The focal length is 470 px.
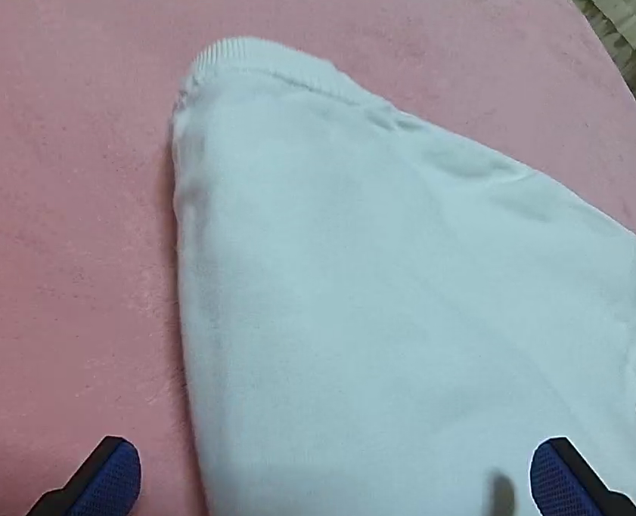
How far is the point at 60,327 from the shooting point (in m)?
0.128

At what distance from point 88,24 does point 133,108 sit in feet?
0.237

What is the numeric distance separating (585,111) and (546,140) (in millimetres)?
119

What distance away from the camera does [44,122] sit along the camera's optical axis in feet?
0.515

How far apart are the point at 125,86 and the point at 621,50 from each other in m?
1.165

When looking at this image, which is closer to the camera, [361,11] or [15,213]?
[15,213]

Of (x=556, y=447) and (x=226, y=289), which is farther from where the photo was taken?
(x=226, y=289)

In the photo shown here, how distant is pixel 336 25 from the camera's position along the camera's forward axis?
271mm

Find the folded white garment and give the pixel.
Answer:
(394, 342)

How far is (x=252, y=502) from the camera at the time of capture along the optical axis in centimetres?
10.5

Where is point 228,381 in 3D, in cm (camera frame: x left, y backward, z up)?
(2.4, -11.7, -3.2)

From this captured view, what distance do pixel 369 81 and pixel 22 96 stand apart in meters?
0.181

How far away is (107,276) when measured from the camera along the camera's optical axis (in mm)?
142

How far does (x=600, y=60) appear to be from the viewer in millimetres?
474

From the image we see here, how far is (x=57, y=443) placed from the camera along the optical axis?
4.42 inches

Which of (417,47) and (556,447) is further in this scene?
(417,47)

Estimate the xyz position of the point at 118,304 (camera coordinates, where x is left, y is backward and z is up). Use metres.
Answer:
(0.064, -0.139, -0.014)

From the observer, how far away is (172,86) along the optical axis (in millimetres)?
194
